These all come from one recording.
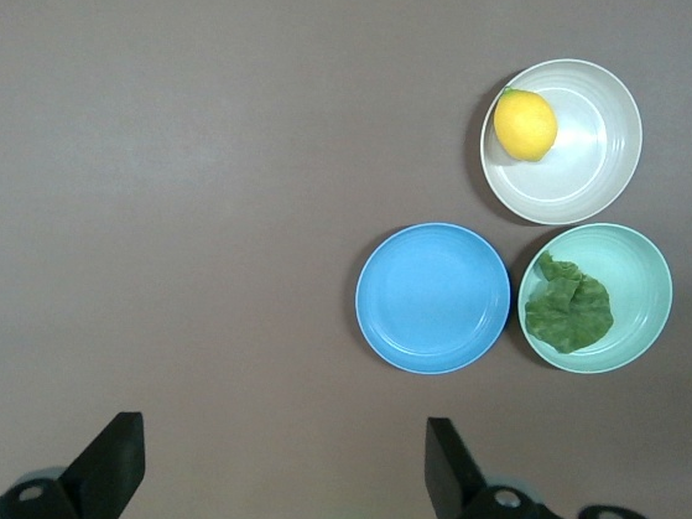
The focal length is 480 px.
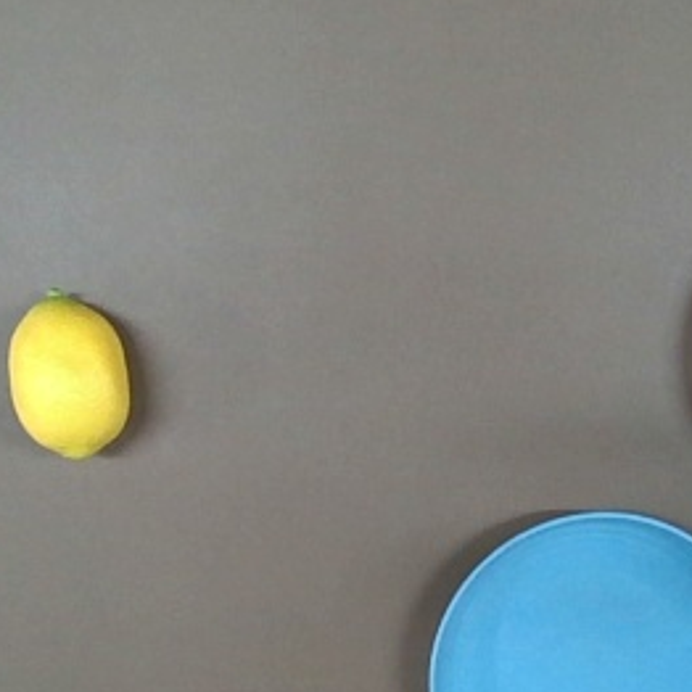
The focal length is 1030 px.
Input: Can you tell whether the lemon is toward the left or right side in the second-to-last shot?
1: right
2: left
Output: 1: right
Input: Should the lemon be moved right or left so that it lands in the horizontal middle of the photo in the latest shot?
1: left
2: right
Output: 2: right
